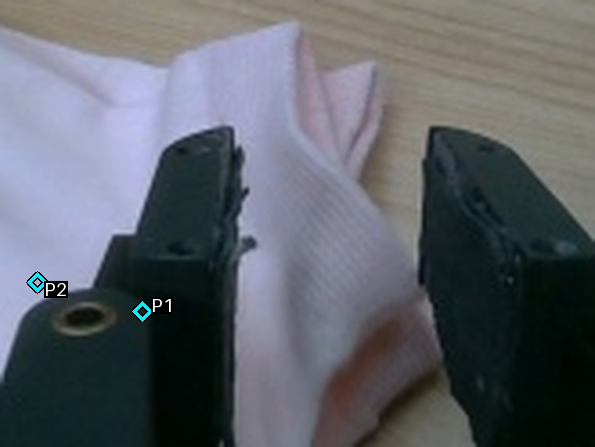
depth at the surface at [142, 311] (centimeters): 7
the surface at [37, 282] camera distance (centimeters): 14
